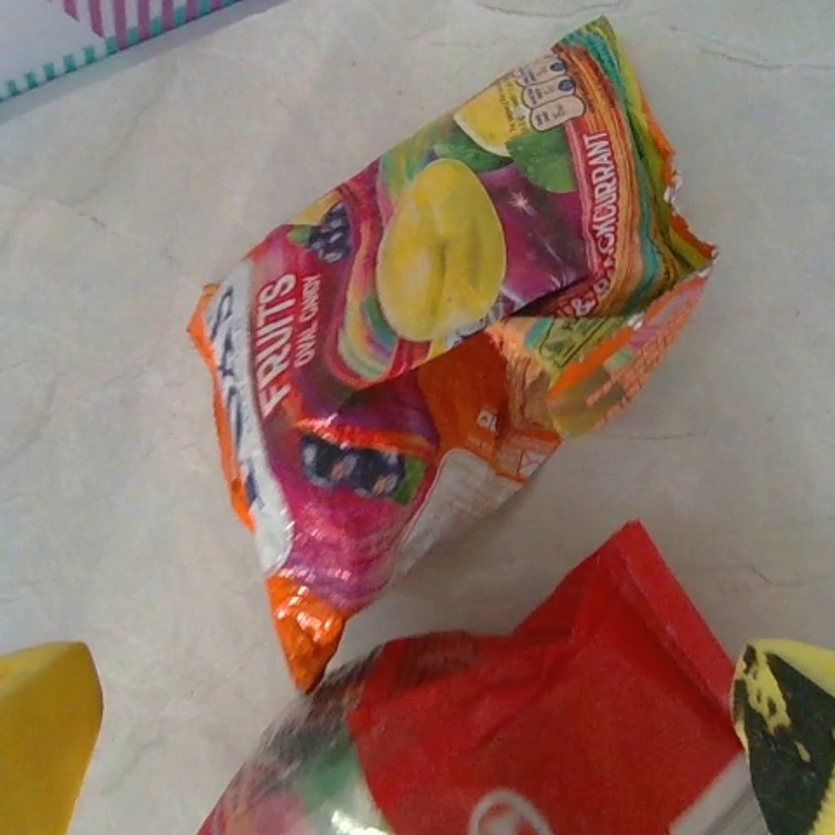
Operator: Compute the left/right, up/down and forward/back components of the move to the fruit-printed packet seen at column 484, row 294, in the hand frame. Answer in centimeters. Use a full sentence.
Robot: I can touch the fruit-printed packet seen at column 484, row 294 with my fingertips by moving 1.4 centimeters right, 3.5 centimeters up and 6.6 centimeters forward.
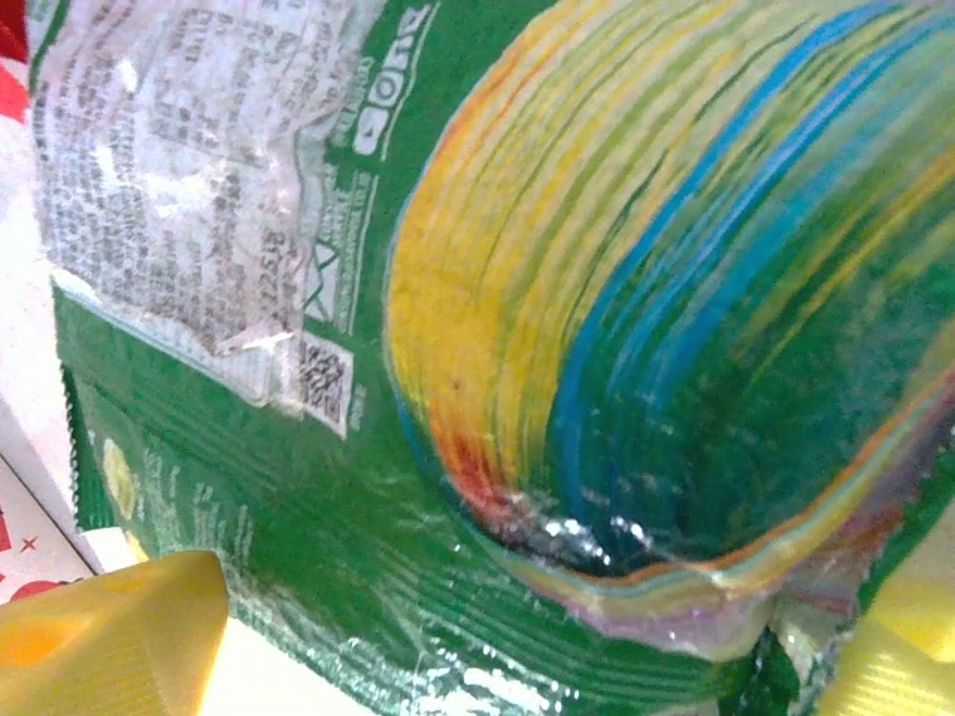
Operator: Compute the left/right, up/down and forward/back components of the move to the green packet seen at column 523, row 327, in the hand frame. Answer in centimeters. Use a full sentence.
Robot: I can touch the green packet seen at column 523, row 327 with my fingertips by moving 0.3 centimeters right, 5.2 centimeters up and 1.9 centimeters back.
